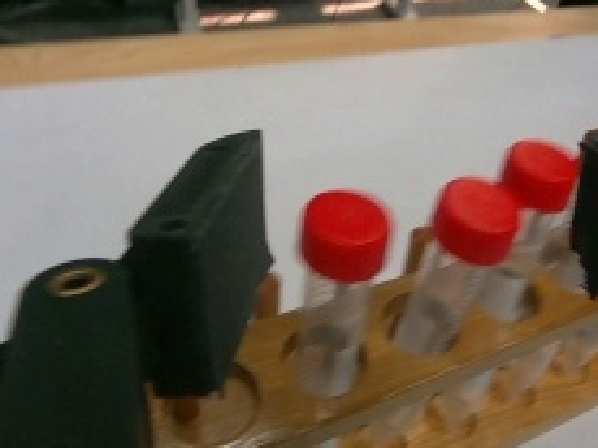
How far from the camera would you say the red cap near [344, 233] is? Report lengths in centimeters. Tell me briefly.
The red cap near [344, 233] has a depth from the camera of 12.1 cm.
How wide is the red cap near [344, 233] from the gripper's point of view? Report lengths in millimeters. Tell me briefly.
The real-world width of the red cap near [344, 233] is close to 18 mm.
